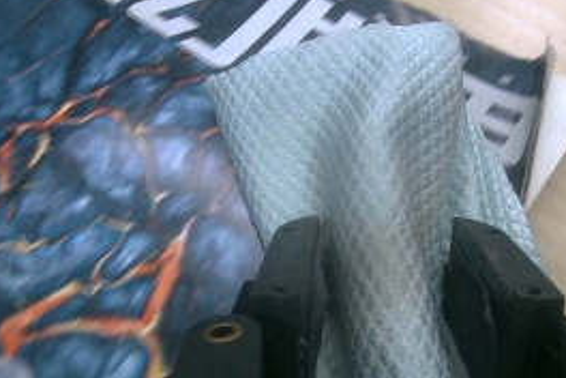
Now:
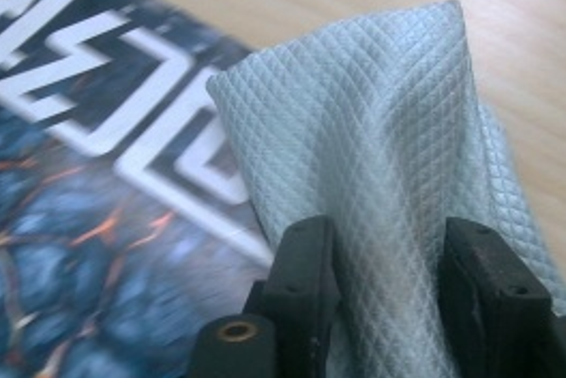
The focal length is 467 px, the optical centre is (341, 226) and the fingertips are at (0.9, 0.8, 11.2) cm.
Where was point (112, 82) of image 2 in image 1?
[232, 7]
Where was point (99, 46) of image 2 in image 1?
out of view
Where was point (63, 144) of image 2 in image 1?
[191, 56]
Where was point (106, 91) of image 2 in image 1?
[227, 14]
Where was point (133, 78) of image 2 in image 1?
[251, 4]
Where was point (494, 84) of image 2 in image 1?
out of view
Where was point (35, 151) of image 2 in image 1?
[168, 59]
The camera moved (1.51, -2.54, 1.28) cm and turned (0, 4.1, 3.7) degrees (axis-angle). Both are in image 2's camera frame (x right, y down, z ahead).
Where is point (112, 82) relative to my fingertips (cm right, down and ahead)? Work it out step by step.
Same point in image 1: (232, 7)
Lens distortion: small
Without the rotation = (232, 7) rotated by (0, -4.1, -3.7) degrees = (182, 11)
Parallax in y = 11 - 82 = -71 px
Pixels from centre = 11 - 226 = -215 px
Depth = (focal length * move down - pixels from centre * move ahead) / parallax = (467 * (-2.54) - (-215) * 1.28) / (-71) = (-1186.18 - (-275.2)) / (-71) = -910.98 / (-71) = 12.8 cm
Right of the camera = (x - centre x) * depth / focal length = (112 - 341) * 12.8 / 467 = -6.3 cm
Down from the camera = (y - centre y) * depth / focal length = (82 - 226) * 12.8 / 467 = -3.9 cm
Offset = (right, down, depth) - fingertips = (-6.3, -3.9, 12.8) - (0.9, 0.8, 11.2) = (-7.2, -4.7, 1.6) cm
Between the fingers? no
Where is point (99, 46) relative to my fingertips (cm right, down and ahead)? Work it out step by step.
Same point in image 1: out of view, so can't triangulate
Depth by eye ~ 13.2 cm
Right of the camera = (x - centre x) * depth / focal length = (99 - 341) * 13.2 / 467 = -6.8 cm
Down from the camera = (y - centre y) * depth / focal length = (46 - 226) * 13.2 / 467 = -5.1 cm
Offset = (right, down, depth) - fingertips = (-6.8, -5.1, 13.2) - (0.9, 0.8, 11.2) = (-7.7, -5.9, 2.0) cm
Between the fingers? no
